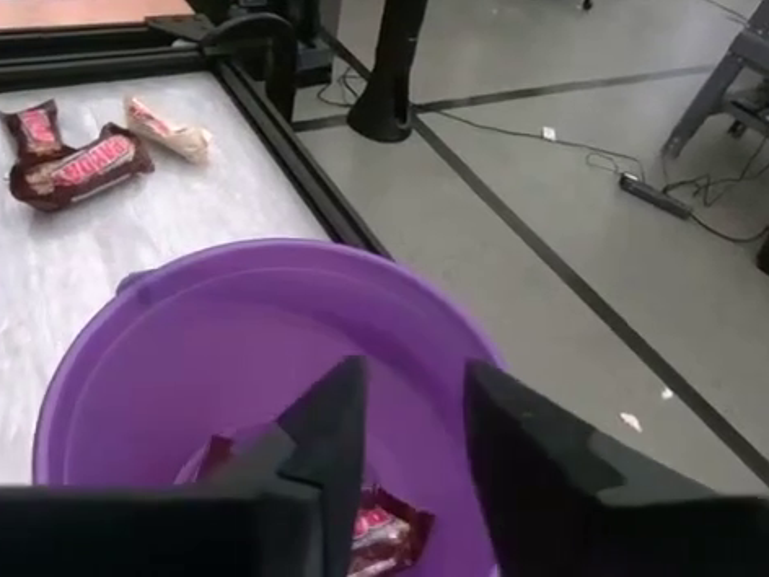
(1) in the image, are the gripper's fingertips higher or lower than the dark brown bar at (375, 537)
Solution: higher
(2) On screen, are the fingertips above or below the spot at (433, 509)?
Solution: above
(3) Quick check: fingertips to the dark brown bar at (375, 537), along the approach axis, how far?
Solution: 5.6 cm
